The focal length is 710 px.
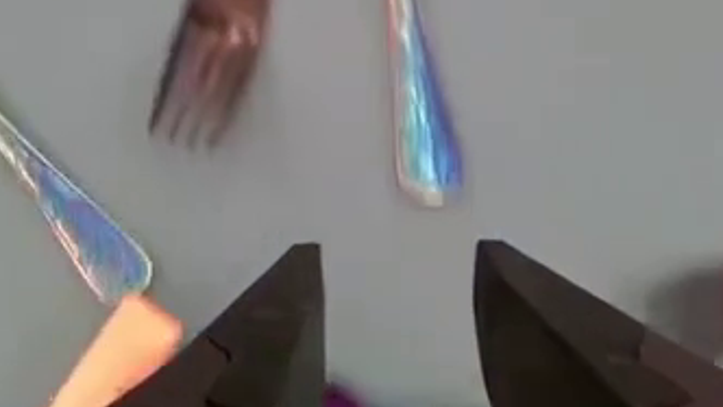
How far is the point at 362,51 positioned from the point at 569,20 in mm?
66

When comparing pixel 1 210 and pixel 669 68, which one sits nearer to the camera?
pixel 1 210

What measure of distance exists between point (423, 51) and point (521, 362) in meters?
0.145

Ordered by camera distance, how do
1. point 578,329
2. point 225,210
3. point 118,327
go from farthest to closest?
point 225,210 → point 118,327 → point 578,329

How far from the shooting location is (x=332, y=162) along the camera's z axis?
210mm

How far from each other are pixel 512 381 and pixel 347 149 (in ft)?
0.420

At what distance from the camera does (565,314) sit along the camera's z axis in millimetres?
80

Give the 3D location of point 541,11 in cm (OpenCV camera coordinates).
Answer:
(5.7, -6.1, 22.2)

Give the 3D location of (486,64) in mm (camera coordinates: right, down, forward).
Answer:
(39, -43, 218)

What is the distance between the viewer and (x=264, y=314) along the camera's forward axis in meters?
0.079

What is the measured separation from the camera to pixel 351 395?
199 mm

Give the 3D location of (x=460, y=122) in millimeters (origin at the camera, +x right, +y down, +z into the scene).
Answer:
(30, -25, 214)

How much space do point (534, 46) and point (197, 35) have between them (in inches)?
4.11

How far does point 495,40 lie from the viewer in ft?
0.720

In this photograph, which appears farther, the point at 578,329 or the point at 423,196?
the point at 423,196

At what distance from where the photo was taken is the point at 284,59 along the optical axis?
21.3 cm

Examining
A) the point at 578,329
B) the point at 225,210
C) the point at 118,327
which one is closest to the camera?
the point at 578,329

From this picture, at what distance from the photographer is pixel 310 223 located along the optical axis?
0.678 feet

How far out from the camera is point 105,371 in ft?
0.595

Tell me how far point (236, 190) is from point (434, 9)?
0.274ft

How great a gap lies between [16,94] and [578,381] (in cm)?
18.9

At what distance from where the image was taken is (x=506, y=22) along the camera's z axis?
0.221m

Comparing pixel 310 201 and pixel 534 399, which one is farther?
pixel 310 201
